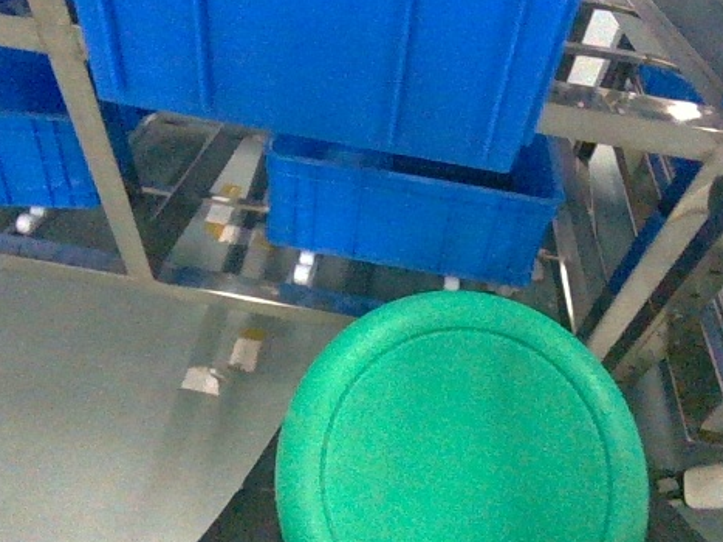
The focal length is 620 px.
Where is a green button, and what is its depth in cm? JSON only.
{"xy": [462, 454], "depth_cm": 6.8}
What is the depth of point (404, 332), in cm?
7.1
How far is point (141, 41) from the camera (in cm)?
41.3
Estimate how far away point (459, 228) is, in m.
0.887
